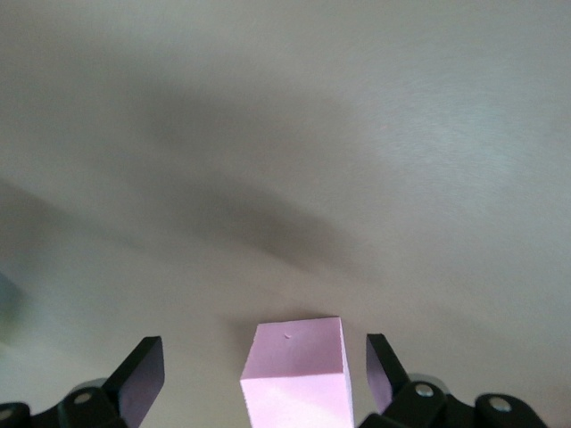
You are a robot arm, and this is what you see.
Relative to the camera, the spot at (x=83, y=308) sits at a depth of 28 centimeters.
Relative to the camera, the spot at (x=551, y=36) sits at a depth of 19 centimeters.
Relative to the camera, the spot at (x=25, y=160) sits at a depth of 25 centimeters.
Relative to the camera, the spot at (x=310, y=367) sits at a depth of 22 centimeters.
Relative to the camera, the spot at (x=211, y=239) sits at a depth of 25 centimeters.
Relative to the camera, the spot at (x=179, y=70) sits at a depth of 22 centimeters.
